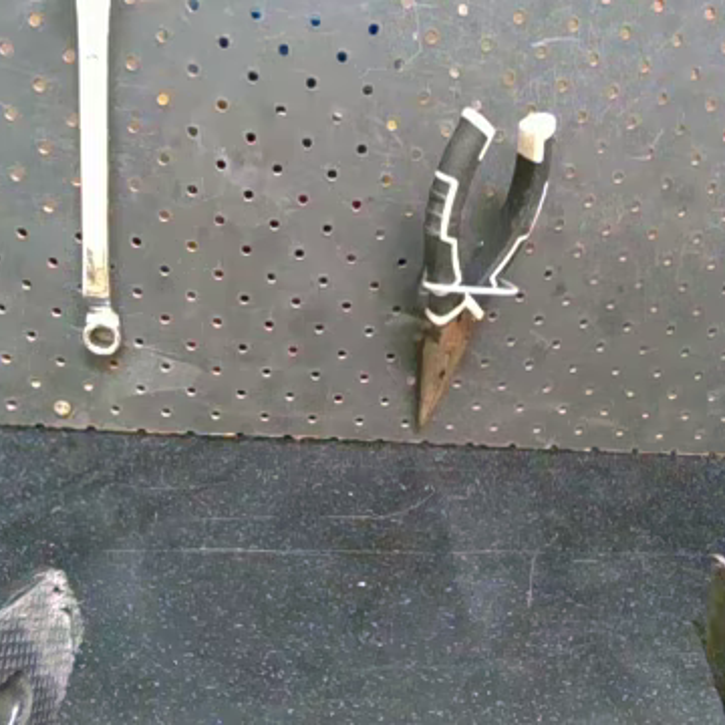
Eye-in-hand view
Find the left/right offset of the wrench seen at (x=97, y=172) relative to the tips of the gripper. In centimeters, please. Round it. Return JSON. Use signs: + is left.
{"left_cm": 14}
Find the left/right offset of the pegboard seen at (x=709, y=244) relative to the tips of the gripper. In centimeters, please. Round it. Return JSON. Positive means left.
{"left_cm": -16}
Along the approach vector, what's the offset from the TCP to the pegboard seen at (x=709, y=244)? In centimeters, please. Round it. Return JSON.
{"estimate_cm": 28}
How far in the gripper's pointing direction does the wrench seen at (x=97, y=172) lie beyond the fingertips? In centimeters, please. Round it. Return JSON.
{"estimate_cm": 22}
